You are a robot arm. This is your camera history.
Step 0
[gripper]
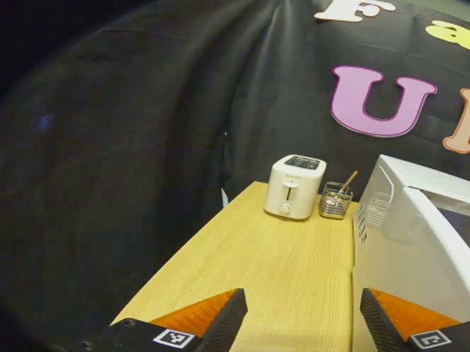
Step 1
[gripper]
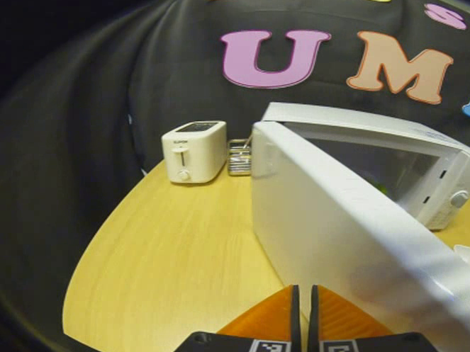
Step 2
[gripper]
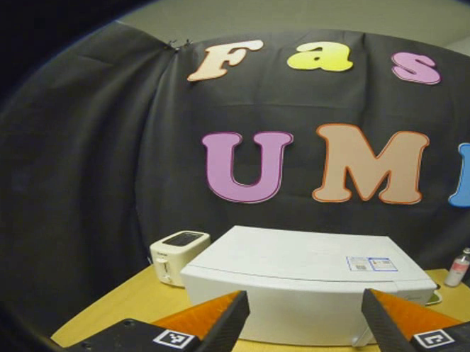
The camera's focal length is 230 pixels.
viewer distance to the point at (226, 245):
47 centimetres
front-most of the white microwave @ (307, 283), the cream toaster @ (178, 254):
the white microwave
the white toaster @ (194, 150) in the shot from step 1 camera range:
53 centimetres
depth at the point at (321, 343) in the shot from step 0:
21 centimetres
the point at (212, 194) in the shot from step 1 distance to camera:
54 centimetres
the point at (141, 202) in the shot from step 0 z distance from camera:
54 centimetres
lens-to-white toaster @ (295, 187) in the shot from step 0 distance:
52 centimetres
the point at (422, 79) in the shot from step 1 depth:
48 centimetres
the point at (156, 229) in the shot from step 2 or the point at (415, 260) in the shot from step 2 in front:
the point at (415, 260) in the shot from step 2
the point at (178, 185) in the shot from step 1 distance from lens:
58 centimetres
